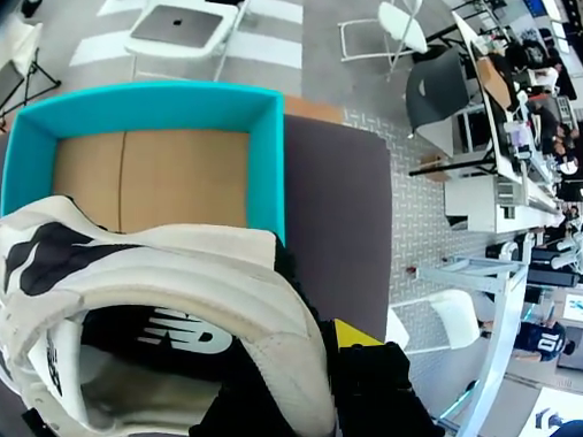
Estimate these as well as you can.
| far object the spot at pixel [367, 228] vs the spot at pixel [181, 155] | The spot at pixel [367, 228] |
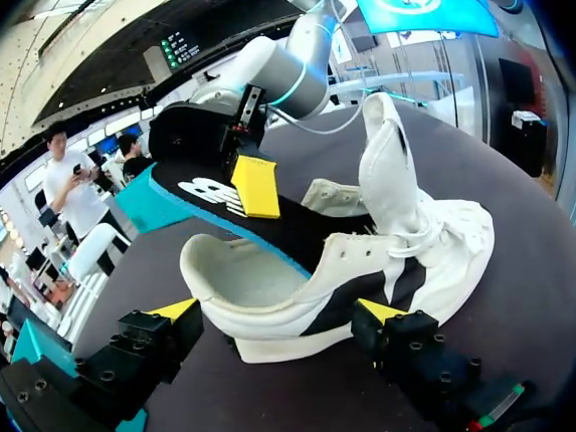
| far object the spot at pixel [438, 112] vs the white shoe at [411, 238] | The spot at pixel [438, 112] |
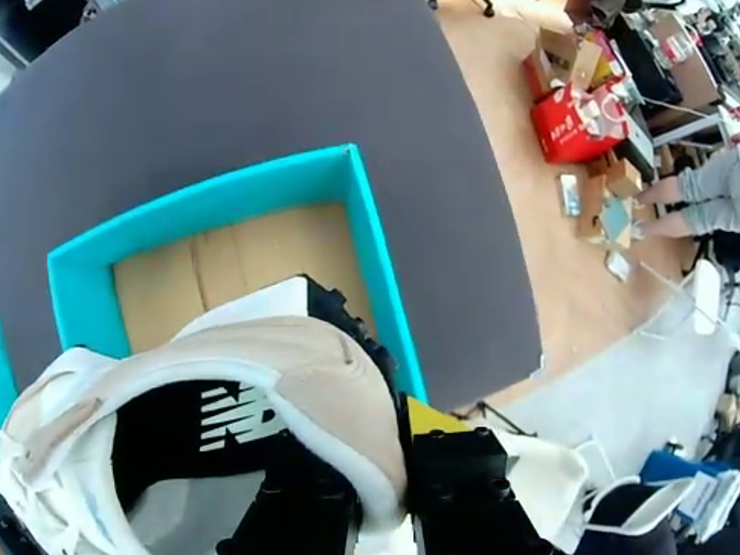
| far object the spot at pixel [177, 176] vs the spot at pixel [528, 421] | The spot at pixel [528, 421] |
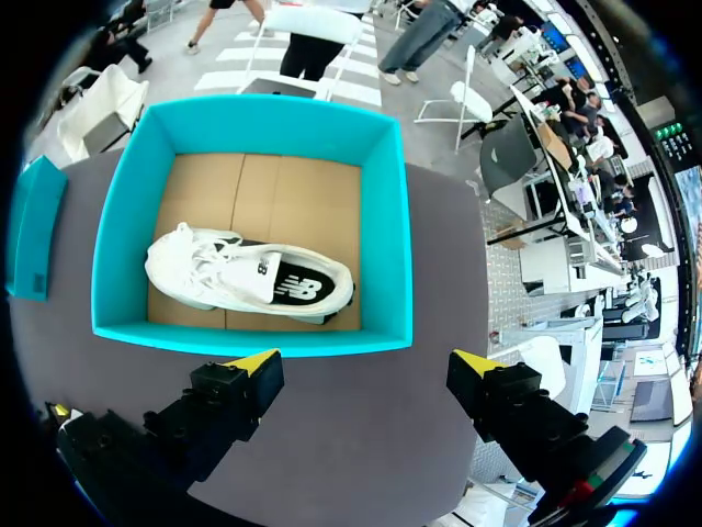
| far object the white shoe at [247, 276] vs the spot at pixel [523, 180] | The spot at pixel [523, 180] |
